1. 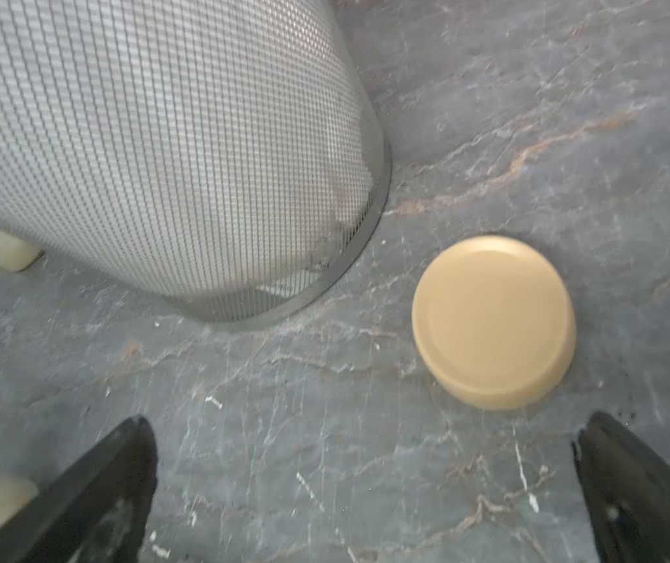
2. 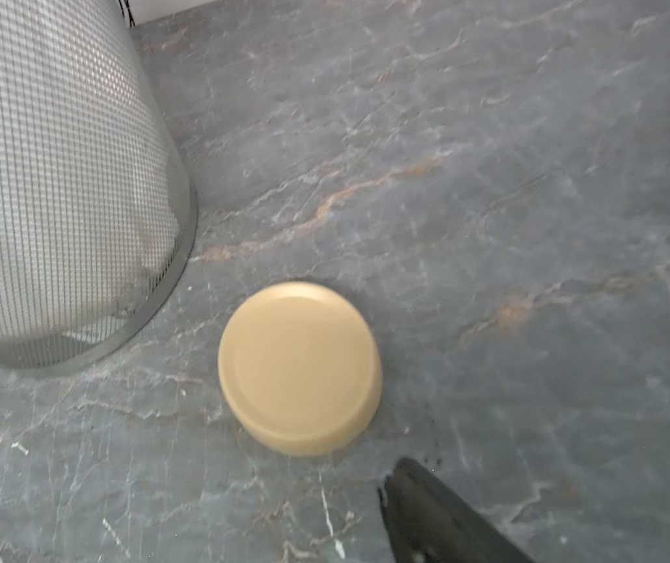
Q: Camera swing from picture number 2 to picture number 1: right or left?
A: Left
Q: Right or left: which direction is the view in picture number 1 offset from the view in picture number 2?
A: Left
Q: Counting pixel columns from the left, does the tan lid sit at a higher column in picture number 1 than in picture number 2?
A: Yes
